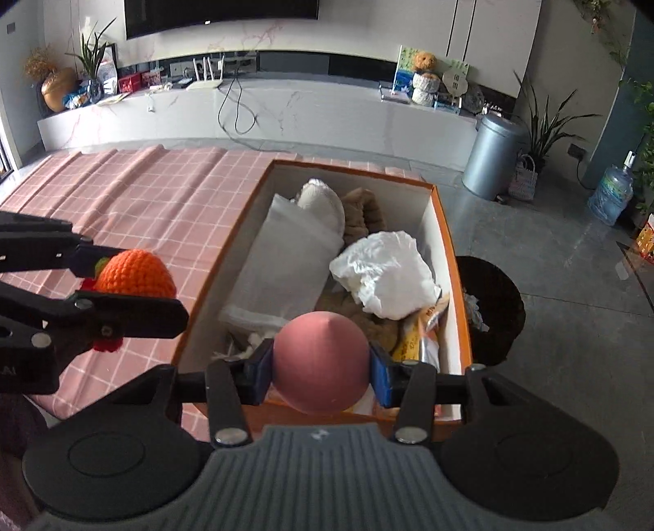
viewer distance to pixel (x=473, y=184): 139.2 cm
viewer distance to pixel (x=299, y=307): 27.8 cm
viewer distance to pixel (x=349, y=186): 38.4 cm
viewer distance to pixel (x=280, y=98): 137.9 cm
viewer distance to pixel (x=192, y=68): 145.8 cm
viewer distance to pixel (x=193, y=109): 144.1 cm
